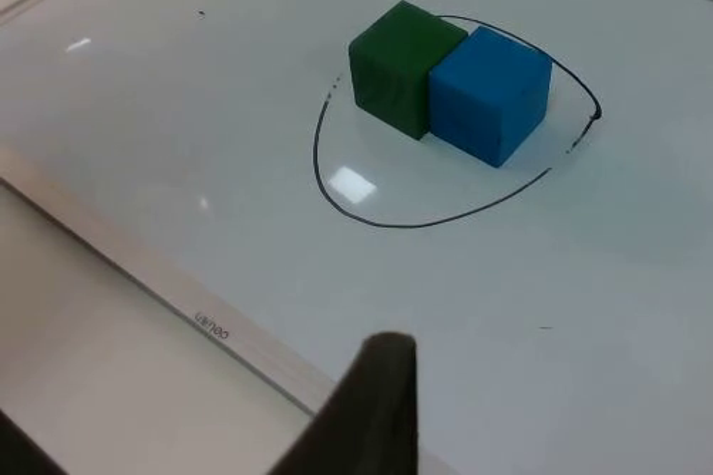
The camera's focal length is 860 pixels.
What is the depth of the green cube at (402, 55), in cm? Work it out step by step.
True size ≈ 6.6 cm
Edge pixels: (375, 115), (423, 12)
Size in pixels = √((423 - 375)² + (115 - 12)²) = 114 px
Distance = focal length × true size / size in pixels = 860 × 6.6 / 114 = 49.8 cm
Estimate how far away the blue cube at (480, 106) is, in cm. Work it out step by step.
True size ≈ 6.8 cm
Edge pixels: (458, 147), (515, 42)
Size in pixels = √((515 - 458)² + (147 - 42)²) = 119 px
Distance = focal length × true size / size in pixels = 860 × 6.8 / 119 = 49.1 cm
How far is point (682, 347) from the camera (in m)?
0.42
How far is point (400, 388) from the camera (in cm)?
9.9
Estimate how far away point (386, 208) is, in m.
0.47
